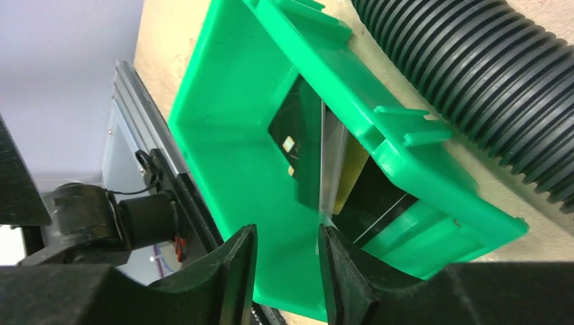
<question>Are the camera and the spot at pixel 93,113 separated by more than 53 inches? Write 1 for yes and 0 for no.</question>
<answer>0</answer>
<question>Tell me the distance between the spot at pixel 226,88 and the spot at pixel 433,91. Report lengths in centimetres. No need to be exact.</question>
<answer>14 centimetres</answer>
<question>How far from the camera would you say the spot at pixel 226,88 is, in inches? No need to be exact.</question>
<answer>8 inches</answer>
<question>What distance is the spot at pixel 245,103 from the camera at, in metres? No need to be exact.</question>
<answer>0.23 metres</answer>
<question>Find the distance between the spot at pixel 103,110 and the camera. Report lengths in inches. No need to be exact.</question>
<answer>22 inches</answer>
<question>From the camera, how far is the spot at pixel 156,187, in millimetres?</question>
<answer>414 millimetres</answer>
